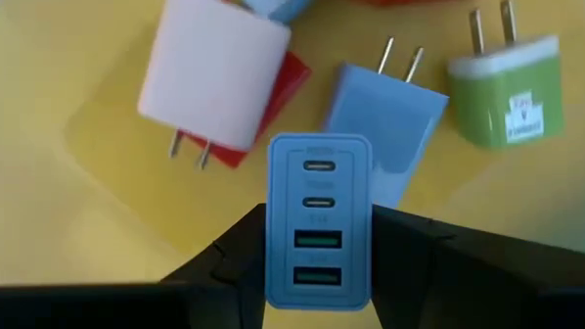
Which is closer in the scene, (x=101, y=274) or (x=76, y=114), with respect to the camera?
(x=76, y=114)

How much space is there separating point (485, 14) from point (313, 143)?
11.9cm

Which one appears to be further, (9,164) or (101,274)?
(101,274)

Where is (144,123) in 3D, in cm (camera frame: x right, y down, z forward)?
(-7.7, -2.1, 16.2)

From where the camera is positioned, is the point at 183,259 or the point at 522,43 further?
the point at 183,259

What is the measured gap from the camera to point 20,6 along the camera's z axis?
145 mm

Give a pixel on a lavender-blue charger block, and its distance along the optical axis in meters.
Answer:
(382, 120), 0.130 meters

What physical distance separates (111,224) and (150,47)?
10.3 cm

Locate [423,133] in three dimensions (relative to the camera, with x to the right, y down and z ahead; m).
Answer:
(0.053, -0.013, 0.132)

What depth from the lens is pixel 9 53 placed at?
152 mm

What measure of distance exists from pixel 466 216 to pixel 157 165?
0.168m

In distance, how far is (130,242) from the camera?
18.4cm

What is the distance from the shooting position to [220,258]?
6.5 cm

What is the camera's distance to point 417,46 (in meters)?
0.148

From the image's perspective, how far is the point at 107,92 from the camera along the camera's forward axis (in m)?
0.157

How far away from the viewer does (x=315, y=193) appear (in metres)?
0.083

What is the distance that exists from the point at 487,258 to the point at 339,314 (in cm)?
15.6

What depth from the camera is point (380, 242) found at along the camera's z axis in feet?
0.267
